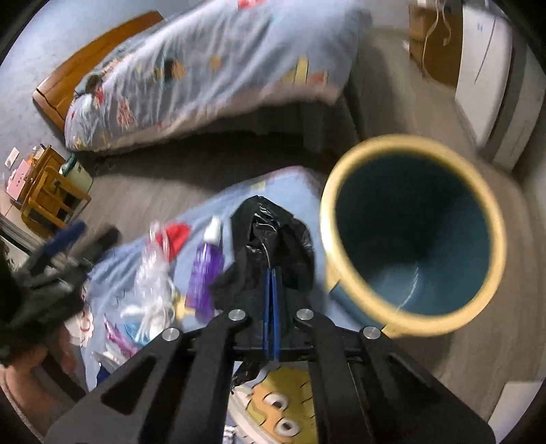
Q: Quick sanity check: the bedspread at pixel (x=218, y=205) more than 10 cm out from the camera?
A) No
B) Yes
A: B
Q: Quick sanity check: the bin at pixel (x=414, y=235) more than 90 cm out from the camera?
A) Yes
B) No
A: B
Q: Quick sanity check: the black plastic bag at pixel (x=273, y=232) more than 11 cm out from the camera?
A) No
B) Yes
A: B
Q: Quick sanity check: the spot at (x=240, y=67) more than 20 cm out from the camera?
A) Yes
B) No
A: A
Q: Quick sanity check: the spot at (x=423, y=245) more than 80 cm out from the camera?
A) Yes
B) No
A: B
